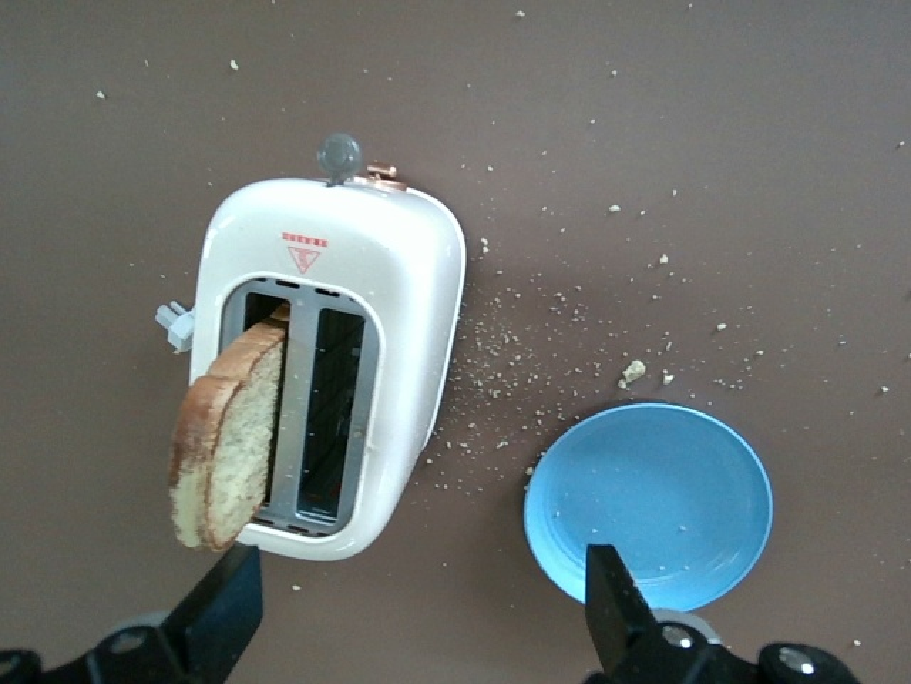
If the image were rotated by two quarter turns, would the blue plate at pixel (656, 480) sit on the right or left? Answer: left
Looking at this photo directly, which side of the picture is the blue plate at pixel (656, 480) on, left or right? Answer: right
